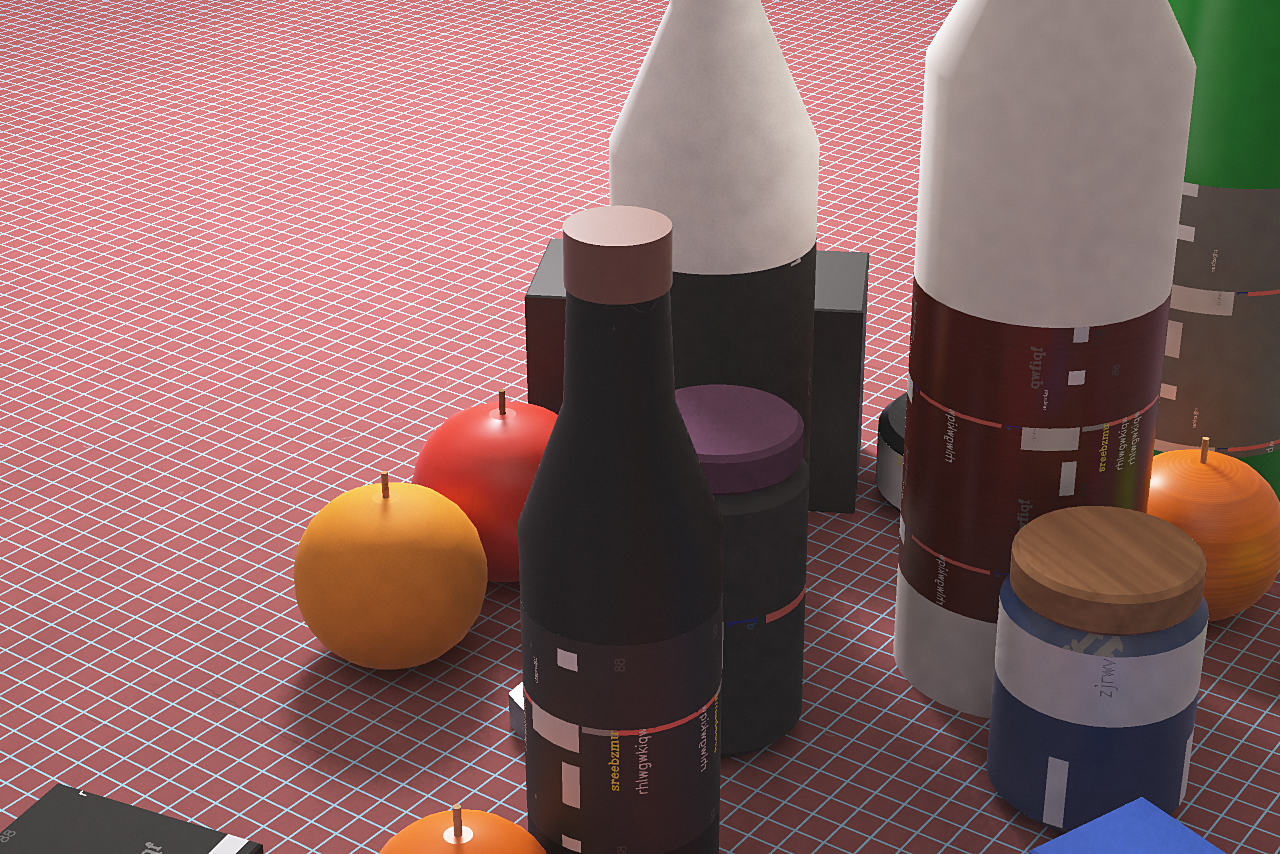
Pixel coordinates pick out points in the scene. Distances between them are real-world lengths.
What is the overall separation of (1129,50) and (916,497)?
0.18 metres

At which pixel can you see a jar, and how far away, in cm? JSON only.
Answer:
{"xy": [1096, 665], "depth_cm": 70.2}

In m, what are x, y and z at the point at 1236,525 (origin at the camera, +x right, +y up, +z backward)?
(0.221, -0.036, -0.822)

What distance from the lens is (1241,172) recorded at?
0.84m

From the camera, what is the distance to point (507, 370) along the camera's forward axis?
3.492 ft

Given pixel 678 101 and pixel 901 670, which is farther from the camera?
pixel 901 670

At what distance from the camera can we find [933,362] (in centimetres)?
75.9

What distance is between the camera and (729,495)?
28.76 inches

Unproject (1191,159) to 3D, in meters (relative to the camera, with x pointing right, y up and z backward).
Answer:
(0.209, 0.102, -0.844)

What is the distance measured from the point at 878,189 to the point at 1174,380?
16.55 inches

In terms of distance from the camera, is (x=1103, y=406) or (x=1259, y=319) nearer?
(x=1103, y=406)

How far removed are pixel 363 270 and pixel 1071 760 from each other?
1.874 ft

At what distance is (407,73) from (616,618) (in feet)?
2.99

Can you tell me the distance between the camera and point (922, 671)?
811 mm

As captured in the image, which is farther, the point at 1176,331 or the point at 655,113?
the point at 1176,331

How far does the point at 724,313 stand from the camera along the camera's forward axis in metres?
0.79

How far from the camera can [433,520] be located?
807mm

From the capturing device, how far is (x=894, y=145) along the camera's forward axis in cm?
134.7
